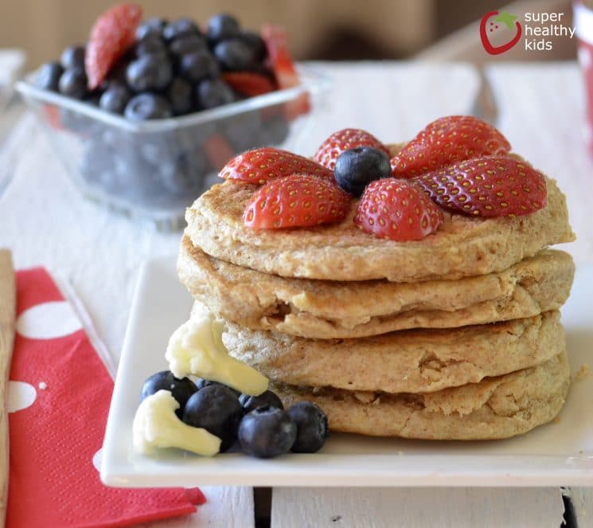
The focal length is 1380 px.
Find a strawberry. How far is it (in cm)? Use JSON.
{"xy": [487, 188], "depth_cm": 37.4}
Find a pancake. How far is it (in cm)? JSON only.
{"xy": [372, 297], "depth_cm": 35.7}
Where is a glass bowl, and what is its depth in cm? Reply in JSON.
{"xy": [169, 145], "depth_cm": 53.4}
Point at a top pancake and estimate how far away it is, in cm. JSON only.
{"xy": [367, 248], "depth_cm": 35.9}
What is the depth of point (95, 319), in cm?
46.9
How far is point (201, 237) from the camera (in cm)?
38.5
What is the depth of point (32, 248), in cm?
53.5
